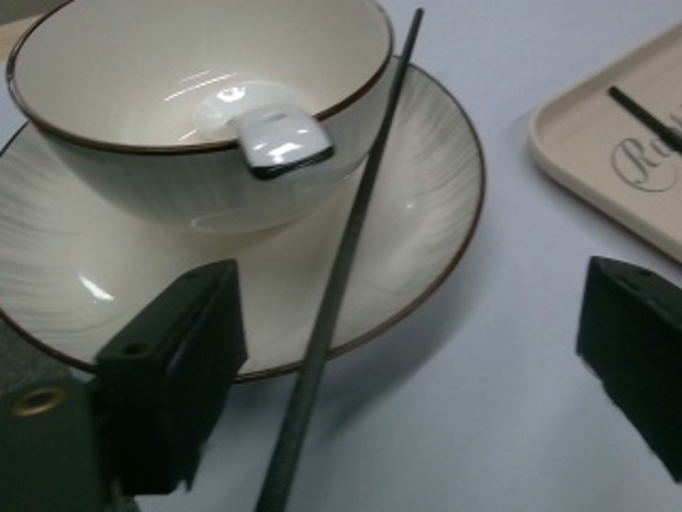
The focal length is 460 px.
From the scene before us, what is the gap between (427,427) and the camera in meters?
0.144

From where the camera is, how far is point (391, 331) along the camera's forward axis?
16.4 centimetres

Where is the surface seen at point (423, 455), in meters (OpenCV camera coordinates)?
(0.025, 0.060, 0.139)

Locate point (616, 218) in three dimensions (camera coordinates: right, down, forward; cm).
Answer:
(11.5, -1.6, 18.6)

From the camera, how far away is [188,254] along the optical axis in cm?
18.0

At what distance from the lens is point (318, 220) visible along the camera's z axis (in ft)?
0.618

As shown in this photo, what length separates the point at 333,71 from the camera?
184 mm

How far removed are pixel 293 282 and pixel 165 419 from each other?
0.354 ft

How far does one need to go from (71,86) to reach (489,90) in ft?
0.643

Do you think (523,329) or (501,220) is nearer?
(523,329)

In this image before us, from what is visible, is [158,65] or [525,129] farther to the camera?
[525,129]

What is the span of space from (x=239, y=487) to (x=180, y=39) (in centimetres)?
16.5

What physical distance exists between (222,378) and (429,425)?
0.275ft

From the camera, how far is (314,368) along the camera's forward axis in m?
0.124

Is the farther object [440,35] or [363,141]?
[440,35]

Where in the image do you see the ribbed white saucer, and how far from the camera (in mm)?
(43, 278), 165 mm

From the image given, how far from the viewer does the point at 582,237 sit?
18.6cm

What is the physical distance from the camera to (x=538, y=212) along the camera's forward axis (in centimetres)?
19.6
